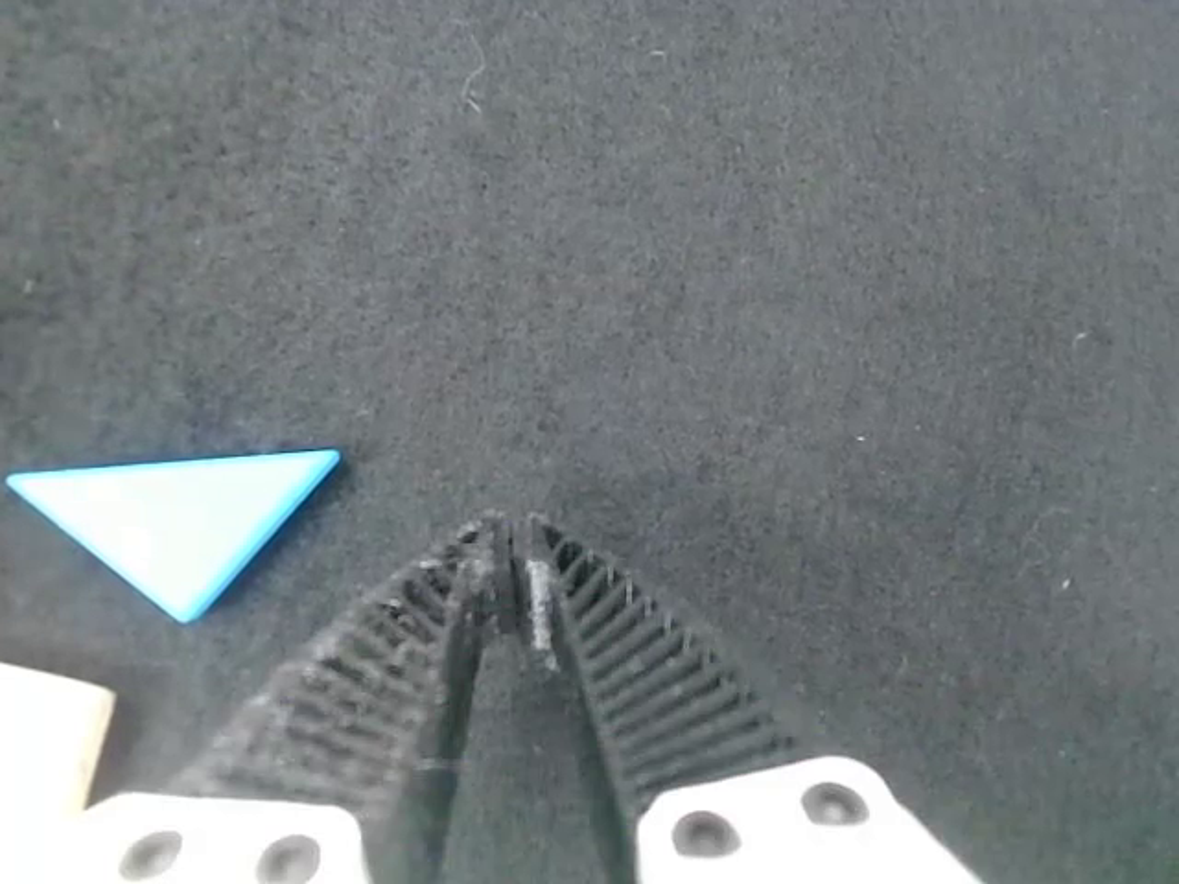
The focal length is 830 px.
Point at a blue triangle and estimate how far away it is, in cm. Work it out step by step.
Pixel: (177, 525)
Edges: (172, 463), (184, 621)
Size in pixels = √((184 - 172)² + (621 - 463)²) = 158 px
Real size ≈ 2.4 cm
Distance = focal length × real size / size in pixels = 830 × 2.4 / 158 = 12.6 cm
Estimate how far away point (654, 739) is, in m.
0.087
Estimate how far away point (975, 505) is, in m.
0.159
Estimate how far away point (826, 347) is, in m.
0.156
